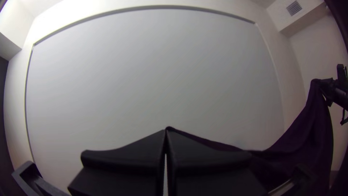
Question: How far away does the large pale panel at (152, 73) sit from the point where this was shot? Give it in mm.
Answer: 561 millimetres

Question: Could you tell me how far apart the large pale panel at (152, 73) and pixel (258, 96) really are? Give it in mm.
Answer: 664 millimetres

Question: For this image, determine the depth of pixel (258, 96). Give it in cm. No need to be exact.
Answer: 64 centimetres

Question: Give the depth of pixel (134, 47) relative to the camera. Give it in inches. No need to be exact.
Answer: 22 inches

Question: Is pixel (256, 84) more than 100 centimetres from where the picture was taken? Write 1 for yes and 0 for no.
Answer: 0

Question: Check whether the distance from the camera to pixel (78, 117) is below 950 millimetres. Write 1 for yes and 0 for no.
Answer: 1

